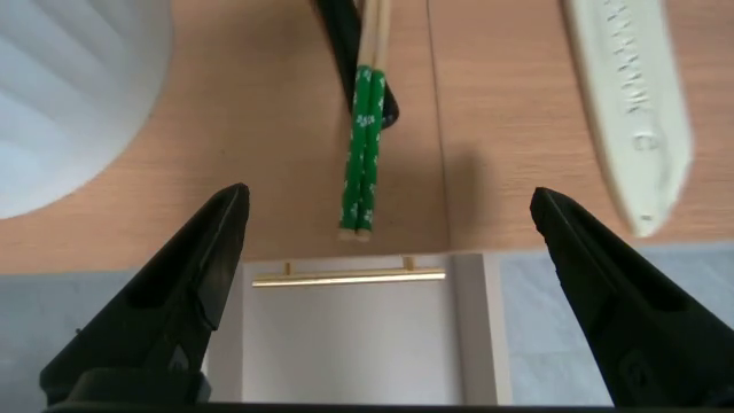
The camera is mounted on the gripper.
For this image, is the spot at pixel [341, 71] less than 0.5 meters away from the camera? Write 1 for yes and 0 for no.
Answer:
1
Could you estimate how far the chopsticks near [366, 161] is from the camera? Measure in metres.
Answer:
About 0.179 meters.
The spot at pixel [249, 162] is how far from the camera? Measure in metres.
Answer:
I'd say 0.190 meters.
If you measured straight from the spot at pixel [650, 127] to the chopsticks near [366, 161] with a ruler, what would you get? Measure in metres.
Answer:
I'd say 0.148 meters.
